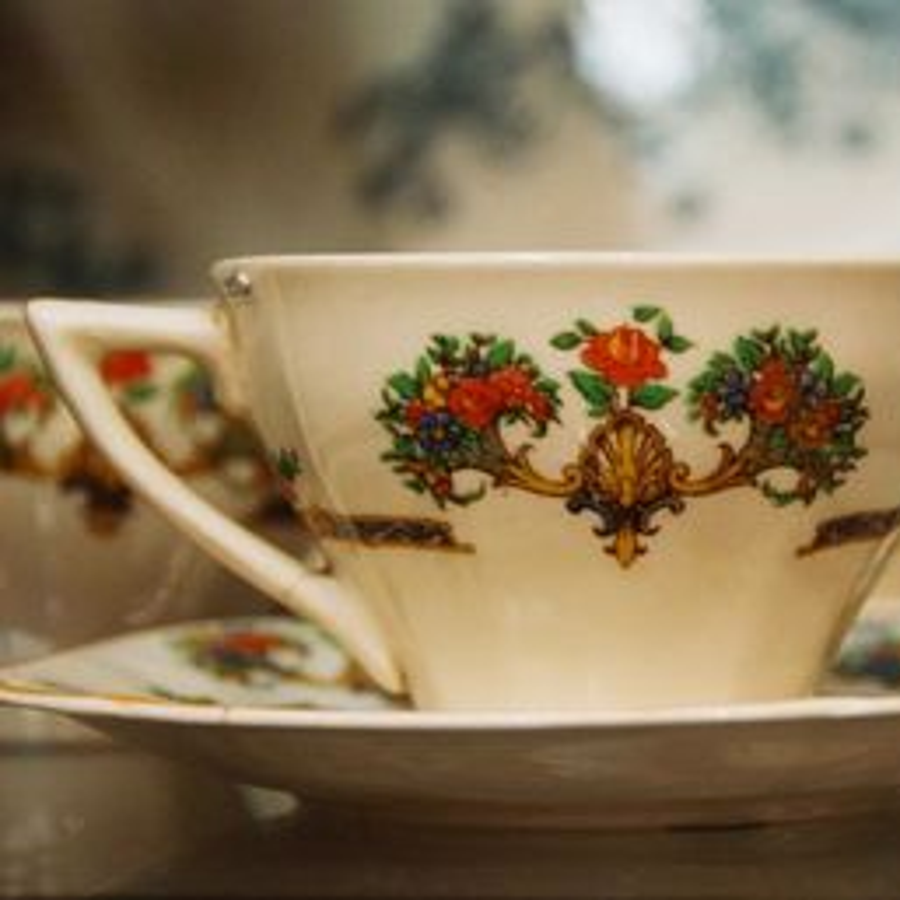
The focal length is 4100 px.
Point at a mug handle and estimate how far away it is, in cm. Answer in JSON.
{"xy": [162, 488], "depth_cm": 50.1}
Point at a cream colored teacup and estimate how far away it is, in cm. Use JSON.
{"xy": [569, 453], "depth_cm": 46.5}
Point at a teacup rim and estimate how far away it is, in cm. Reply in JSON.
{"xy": [604, 257], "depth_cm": 46.1}
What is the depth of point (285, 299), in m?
0.470
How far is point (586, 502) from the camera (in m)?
0.467
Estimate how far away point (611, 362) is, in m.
0.463
